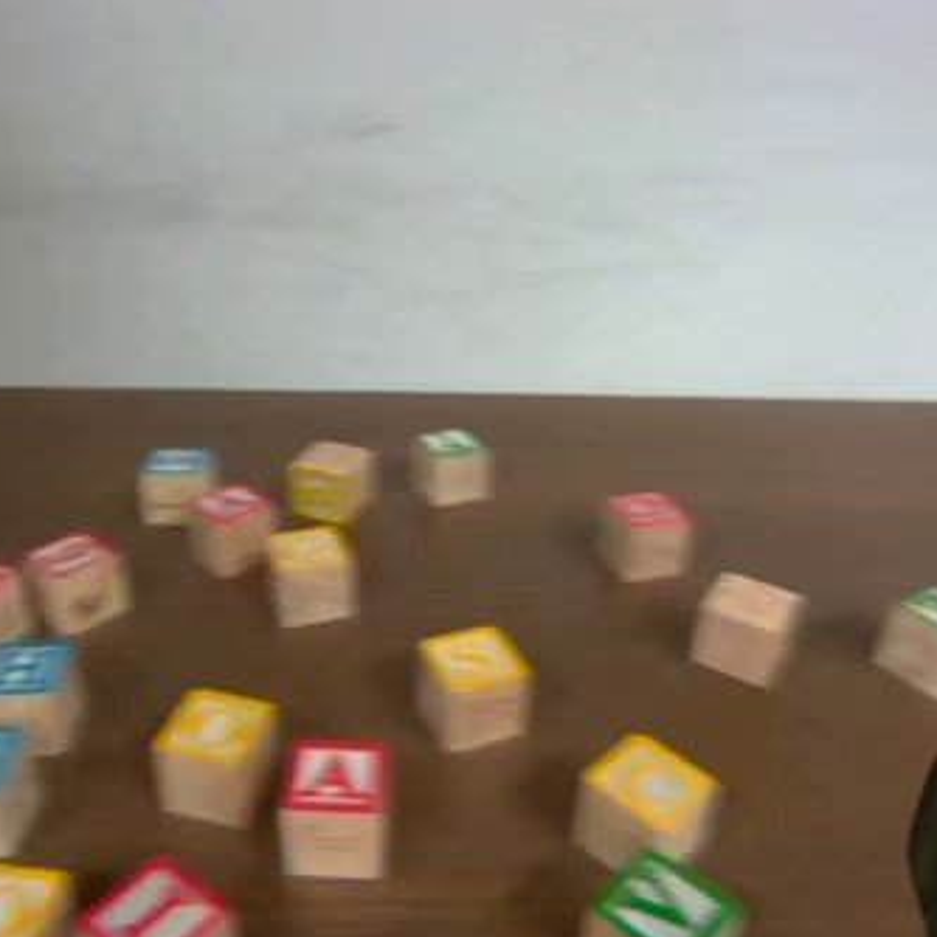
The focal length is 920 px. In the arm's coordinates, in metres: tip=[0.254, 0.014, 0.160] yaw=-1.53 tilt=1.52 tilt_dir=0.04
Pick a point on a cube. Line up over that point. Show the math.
Cube: at (336, 794)
Going straight down, the gripper lands: below the image
Error right in the image ≈ -0.018 m
Error up in the image ≈ 0.136 m
Image right, in the arm's axes = (cos(yaw), sin(yaw)) = (cos(-1.53), sin(-1.53)) = (0.041, -0.999)
Image up, in the arm's axes = (-sin(yaw), cos(yaw)) = (0.999, 0.041)
Move = error right × image right + error up × image up = -0.018 × (0.041, -0.999) + 0.136 × (0.999, 0.041) = (0.135, 0.024) m
New position = tip + move = (0.254, 0.014) + (0.135, 0.024) = (0.389, 0.038) m
Length of the move = √(0.135² + 0.024²) = 0.137 m
Lined up before moving (within 0.02 m)? 0.137 ≥ 0.02, so no
